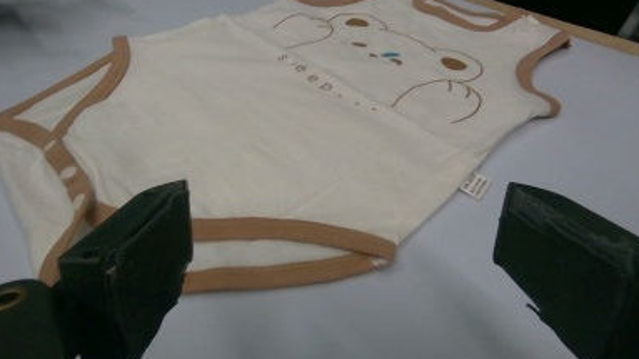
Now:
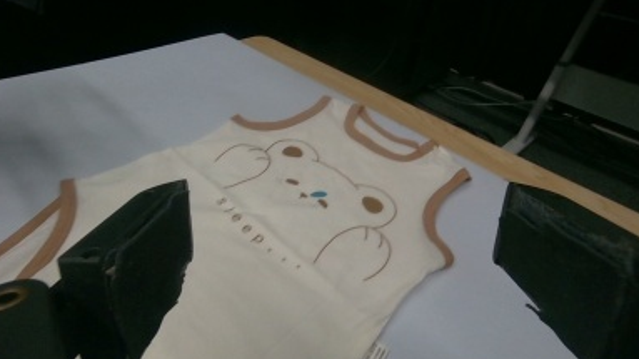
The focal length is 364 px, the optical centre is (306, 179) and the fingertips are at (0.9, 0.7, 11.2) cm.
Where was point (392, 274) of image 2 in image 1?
[486, 118]
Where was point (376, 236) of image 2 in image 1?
[461, 88]
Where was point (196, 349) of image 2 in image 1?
[263, 169]
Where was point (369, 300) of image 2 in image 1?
[461, 138]
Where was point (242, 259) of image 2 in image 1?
[310, 101]
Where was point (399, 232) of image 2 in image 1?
[489, 86]
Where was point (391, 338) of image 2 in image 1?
[491, 172]
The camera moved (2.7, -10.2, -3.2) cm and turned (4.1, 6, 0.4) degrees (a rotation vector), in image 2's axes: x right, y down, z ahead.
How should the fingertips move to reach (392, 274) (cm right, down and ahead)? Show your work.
In image 1: (486, 118)
Lens distortion: small
With the camera's turn undone = (486, 118) rotated by (-4.1, -6, -0.4) degrees = (439, 146)
Parallax in y = 146 - 274 = -128 px
Pixels from centre = 146 - 179 = -33 px
Depth = (focal length * move down - pixels from centre * move ahead) / parallax = (364 * (-10.2) - (-33) * (-3.2)) / (-128) = (-3712.8 - 105.6) / (-128) = -3818.4 / (-128) = 29.8 cm
Right of the camera = (x - centre x) * depth / focal length = (392 - 306) * 29.8 / 364 = 7.0 cm
Down from the camera = (y - centre y) * depth / focal length = (274 - 179) * 29.8 / 364 = 7.8 cm
From the fingertips = (right, down, depth) - fingertips = (7.0, 7.8, 29.8) - (0.9, 0.7, 11.2) = (6.1, 7.1, 18.6) cm
Between the fingers? no
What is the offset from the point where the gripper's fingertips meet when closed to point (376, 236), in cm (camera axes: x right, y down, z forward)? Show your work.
In image 1: (461, 88)
Lens distortion: small
With the camera's turn undone = (461, 88) rotated by (-4.1, -6, -0.4) degrees = (415, 117)
Parallax in y = 117 - 236 = -119 px
Pixels from centre = 117 - 179 = -62 px
Depth = (focal length * move down - pixels from centre * move ahead) / parallax = (364 * (-10.2) - (-62) * (-3.2)) / (-119) = (-3712.8 - 198.4) / (-119) = -3911.2 / (-119) = 32.9 cm
Right of the camera = (x - centre x) * depth / focal length = (376 - 306) * 32.9 / 364 = 6.3 cm
Down from the camera = (y - centre y) * depth / focal length = (236 - 179) * 32.9 / 364 = 5.2 cm
From the fingertips = (right, down, depth) - fingertips = (6.3, 5.2, 32.9) - (0.9, 0.7, 11.2) = (5.4, 4.5, 21.7) cm
Between the fingers? no
